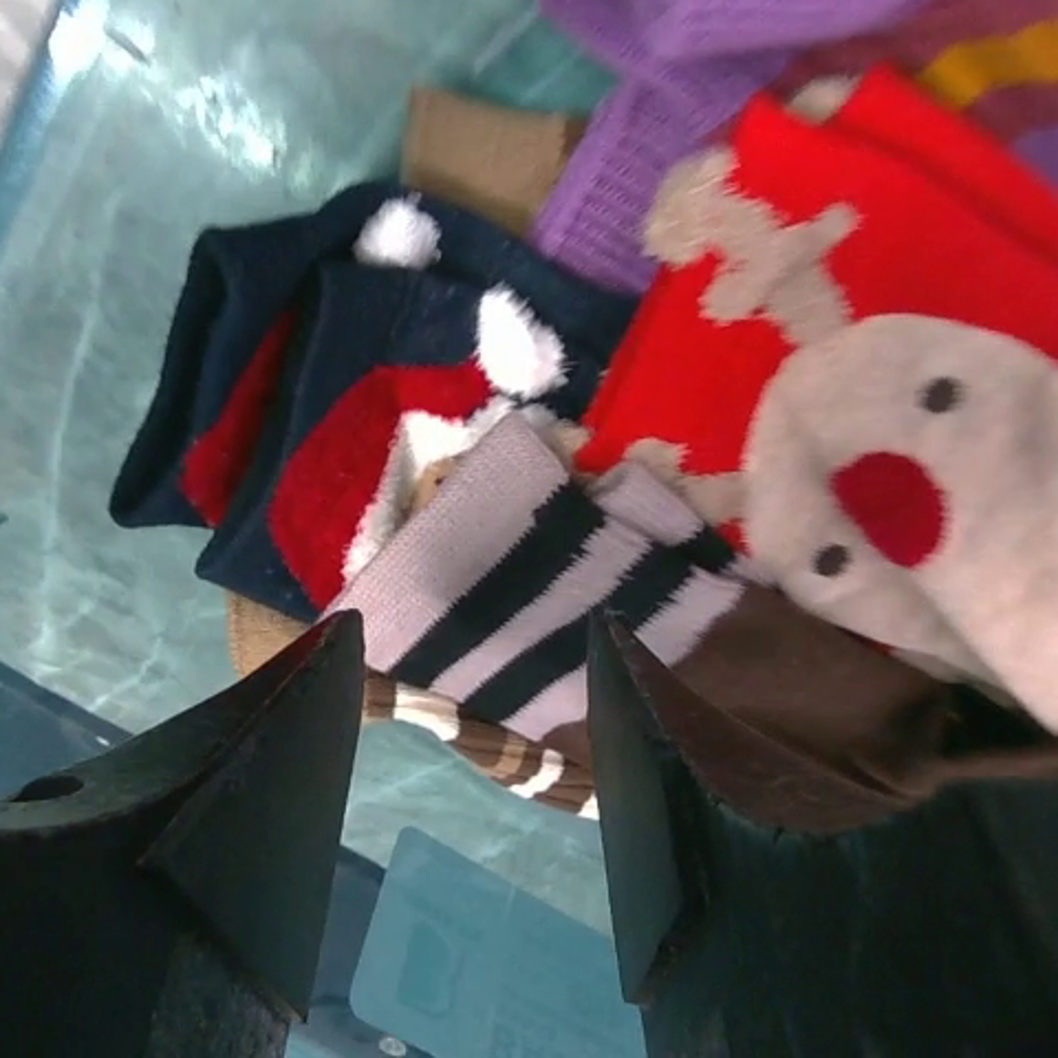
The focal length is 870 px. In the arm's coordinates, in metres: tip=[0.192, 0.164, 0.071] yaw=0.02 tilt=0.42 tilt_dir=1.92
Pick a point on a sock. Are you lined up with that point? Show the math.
Sock: at (477, 600)
Spot straight below the gripper: (489, 571)
Offset right in the image: about -0.003 m
Offset up in the image: about -0.008 m
Image right, in the arm's axes = (cos(yaw), sin(yaw)) = (cos(0.02), sin(0.02)) = (1.000, 0.020)
Image up, in the arm's axes = (-sin(yaw), cos(yaw)) = (-0.020, 1.000)
Move = offset right * image right + offset up * image up = -0.003 * (1.000, 0.020) + (-0.008) * (-0.020, 1.000) = (-0.003, -0.008) m
New position = tip + move = (0.192, 0.164) + (-0.003, -0.008) = (0.189, 0.156) m
Length of the move = sqrt((-0.003)^2 + (-0.008)^2) = 0.009 m
Lined up (within 0.02 m)? 0.009 < 0.02, so yes
